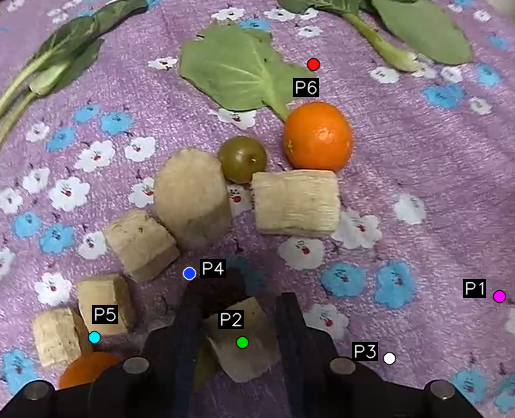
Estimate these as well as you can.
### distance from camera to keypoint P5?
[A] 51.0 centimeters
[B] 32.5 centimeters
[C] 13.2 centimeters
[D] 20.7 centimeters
C

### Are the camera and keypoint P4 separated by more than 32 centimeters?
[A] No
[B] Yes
A

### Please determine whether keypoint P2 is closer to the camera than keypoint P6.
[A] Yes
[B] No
A

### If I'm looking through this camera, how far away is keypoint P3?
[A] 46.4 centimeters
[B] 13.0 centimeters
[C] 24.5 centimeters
B

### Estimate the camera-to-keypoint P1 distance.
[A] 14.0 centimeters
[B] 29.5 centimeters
A

